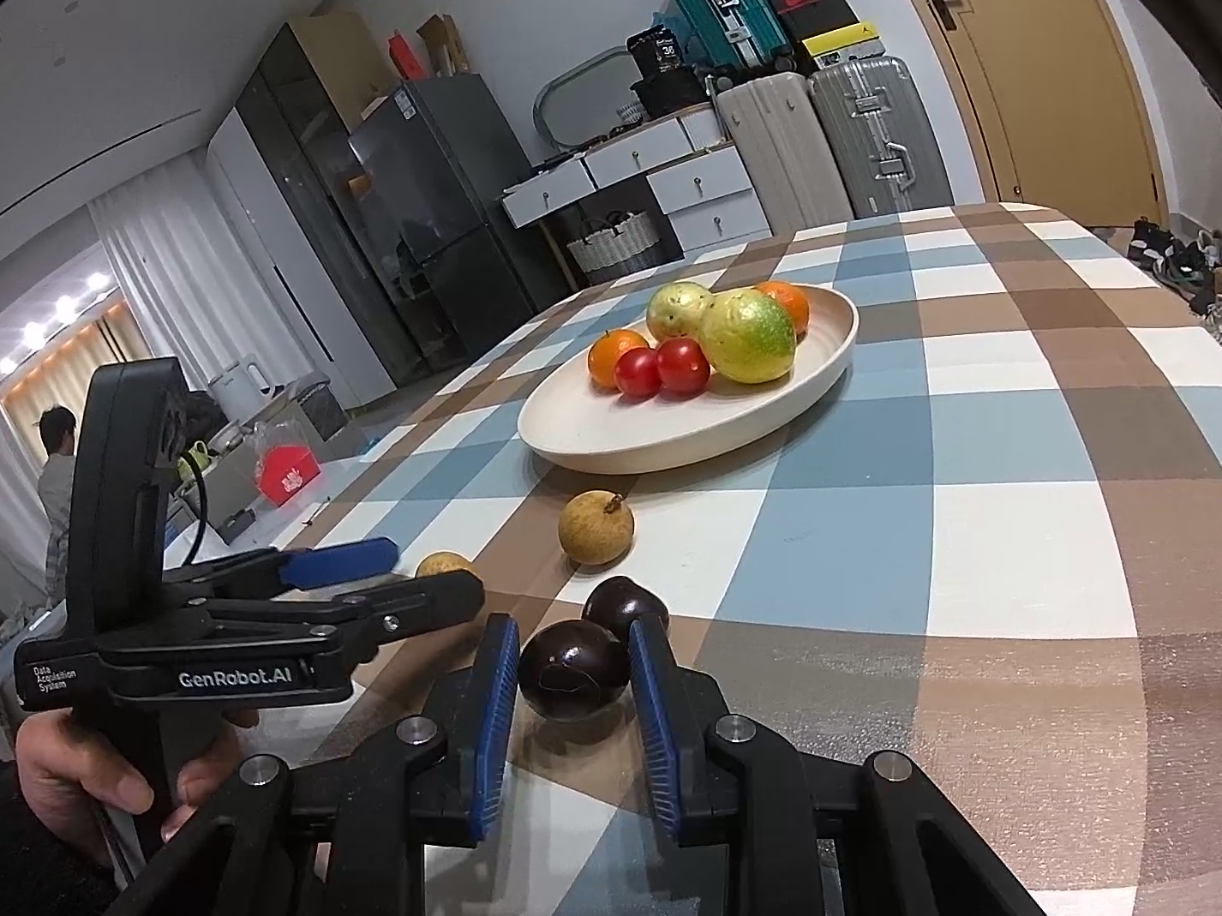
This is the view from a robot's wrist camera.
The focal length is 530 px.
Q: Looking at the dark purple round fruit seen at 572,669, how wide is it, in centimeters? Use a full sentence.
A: Measured across, the dark purple round fruit seen at 572,669 comes to 2.7 cm.
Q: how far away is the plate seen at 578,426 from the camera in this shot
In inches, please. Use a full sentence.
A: Along the camera's viewing axis, the plate seen at 578,426 is 12.4 in out.
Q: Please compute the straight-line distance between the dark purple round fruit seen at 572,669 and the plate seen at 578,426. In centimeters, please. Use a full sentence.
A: Measured point to point, the dark purple round fruit seen at 572,669 and the plate seen at 578,426 are 21.1 cm apart.
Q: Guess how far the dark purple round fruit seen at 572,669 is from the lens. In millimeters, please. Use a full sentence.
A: Measured from the camera, the dark purple round fruit seen at 572,669 is 122 mm away.
